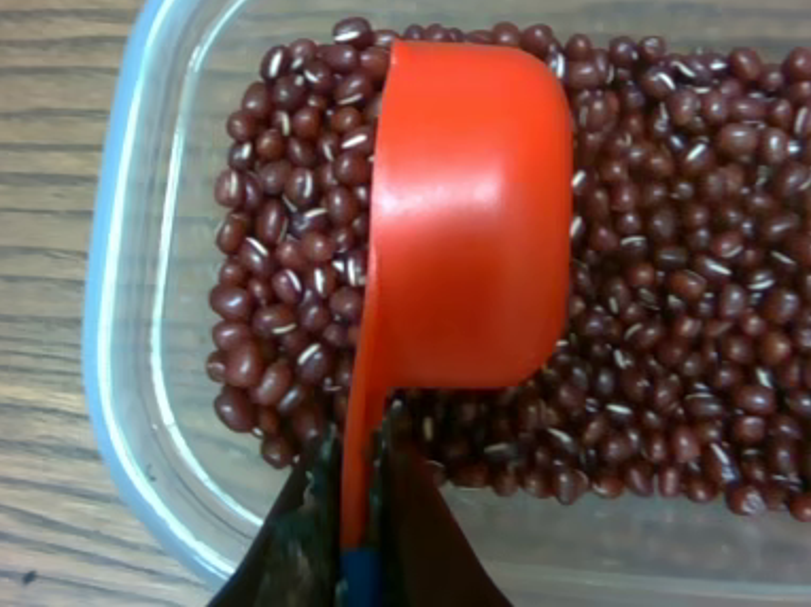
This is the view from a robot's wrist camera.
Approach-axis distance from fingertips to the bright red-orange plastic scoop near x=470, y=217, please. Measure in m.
0.017 m
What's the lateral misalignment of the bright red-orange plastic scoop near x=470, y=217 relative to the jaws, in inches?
right: 0.5 in
